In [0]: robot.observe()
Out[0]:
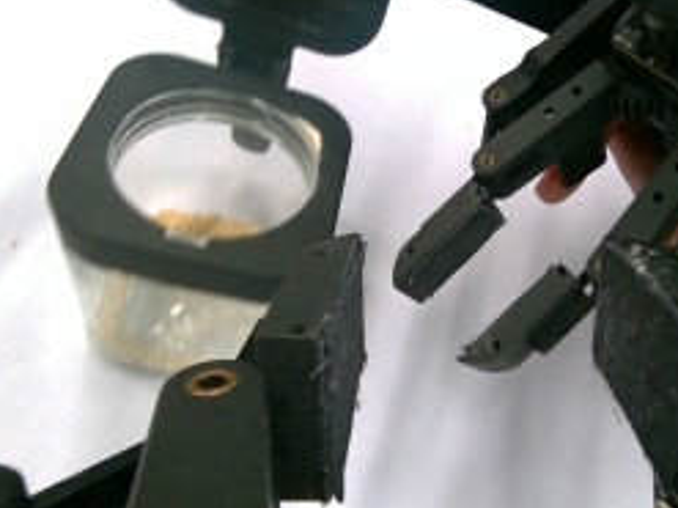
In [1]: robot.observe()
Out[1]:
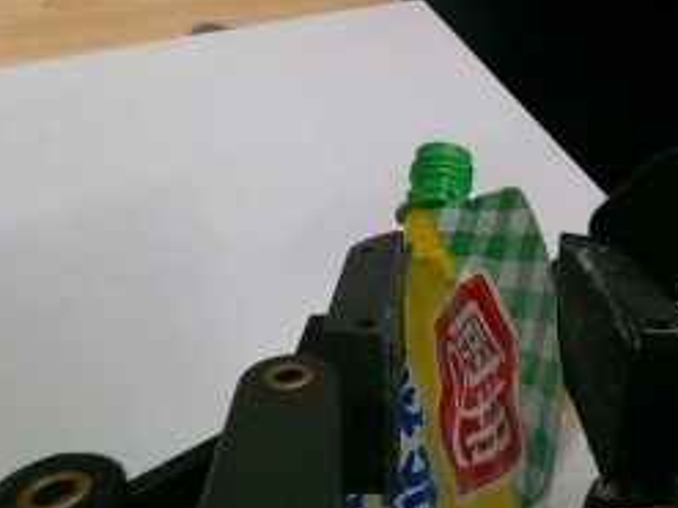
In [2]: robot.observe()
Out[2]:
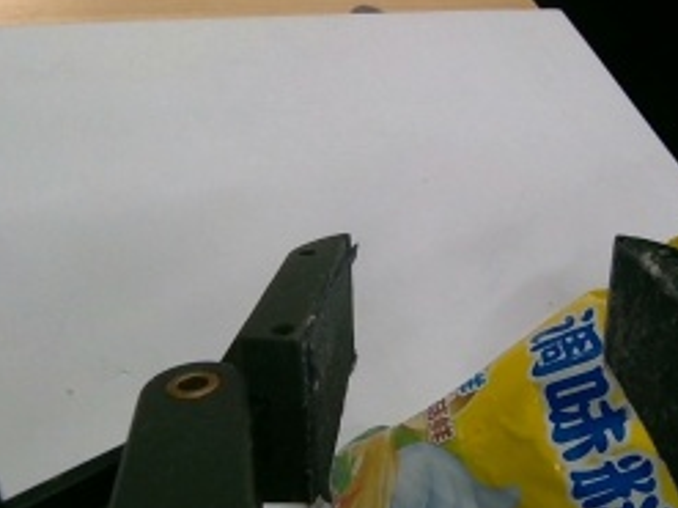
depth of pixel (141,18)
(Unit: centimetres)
34.8 centimetres.

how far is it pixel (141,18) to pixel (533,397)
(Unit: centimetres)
30.2 centimetres.

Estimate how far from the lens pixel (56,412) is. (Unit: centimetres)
21.0 centimetres.

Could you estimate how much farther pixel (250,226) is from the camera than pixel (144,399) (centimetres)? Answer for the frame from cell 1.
7.7 centimetres.

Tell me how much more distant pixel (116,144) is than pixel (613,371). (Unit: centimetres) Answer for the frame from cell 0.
8.2 centimetres.

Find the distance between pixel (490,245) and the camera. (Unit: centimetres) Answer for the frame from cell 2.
35.0 centimetres.

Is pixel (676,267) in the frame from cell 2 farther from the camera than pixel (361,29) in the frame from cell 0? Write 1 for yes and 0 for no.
0

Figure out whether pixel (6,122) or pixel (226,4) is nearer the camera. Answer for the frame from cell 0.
Pixel (226,4).

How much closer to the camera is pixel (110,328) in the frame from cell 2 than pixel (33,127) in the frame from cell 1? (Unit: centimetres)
9.2 centimetres.

